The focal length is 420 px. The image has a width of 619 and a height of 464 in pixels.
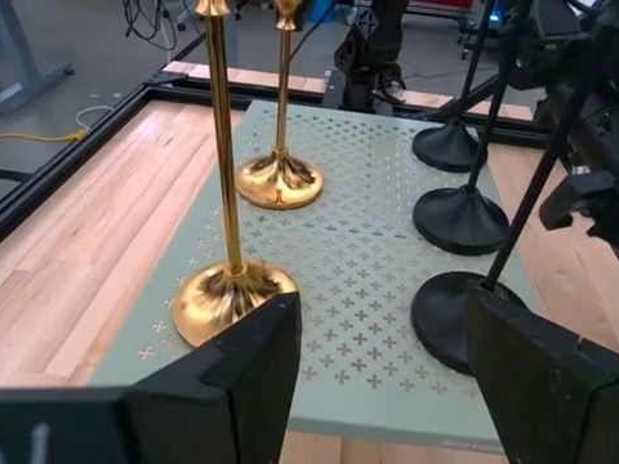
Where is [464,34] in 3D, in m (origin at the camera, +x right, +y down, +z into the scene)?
(1.431, -1.822, 3.724)

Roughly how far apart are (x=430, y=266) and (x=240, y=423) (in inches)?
8.79

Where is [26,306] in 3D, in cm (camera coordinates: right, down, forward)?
(-26.7, 7.1, 41.9)

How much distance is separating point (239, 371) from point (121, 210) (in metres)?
0.51

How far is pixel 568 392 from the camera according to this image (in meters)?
0.06

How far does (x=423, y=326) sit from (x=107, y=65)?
10.700ft

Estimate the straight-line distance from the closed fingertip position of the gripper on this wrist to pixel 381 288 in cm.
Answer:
14.8

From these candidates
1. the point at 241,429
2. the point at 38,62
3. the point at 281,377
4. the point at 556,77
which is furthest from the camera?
the point at 38,62

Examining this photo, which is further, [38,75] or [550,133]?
[38,75]

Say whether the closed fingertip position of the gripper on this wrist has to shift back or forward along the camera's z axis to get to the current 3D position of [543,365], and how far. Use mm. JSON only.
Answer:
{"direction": "back", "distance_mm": 42}

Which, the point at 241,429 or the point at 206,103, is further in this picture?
the point at 206,103

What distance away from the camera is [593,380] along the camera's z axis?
0.06m

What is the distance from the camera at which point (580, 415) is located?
0.06 m

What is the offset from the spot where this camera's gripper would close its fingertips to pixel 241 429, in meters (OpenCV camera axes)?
(-0.030, 0.010, -0.044)

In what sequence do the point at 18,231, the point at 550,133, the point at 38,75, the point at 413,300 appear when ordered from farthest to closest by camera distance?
the point at 38,75
the point at 550,133
the point at 18,231
the point at 413,300

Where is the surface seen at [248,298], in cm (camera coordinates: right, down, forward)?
(-3.2, 3.5, 22.4)

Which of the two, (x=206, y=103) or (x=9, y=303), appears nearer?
(x=9, y=303)

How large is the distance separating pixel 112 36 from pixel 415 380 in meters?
3.81

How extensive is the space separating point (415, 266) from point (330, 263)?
5.6 cm

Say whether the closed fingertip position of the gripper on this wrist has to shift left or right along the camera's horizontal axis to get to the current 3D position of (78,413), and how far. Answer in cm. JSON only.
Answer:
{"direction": "left", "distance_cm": 4.0}

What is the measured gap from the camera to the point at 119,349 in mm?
213

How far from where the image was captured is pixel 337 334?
8.96 inches

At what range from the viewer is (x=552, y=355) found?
64mm

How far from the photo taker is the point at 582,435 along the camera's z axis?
0.06m

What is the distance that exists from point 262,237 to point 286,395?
0.20 metres

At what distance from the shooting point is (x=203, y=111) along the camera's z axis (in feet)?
2.42

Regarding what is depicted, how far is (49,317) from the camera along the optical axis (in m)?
0.41
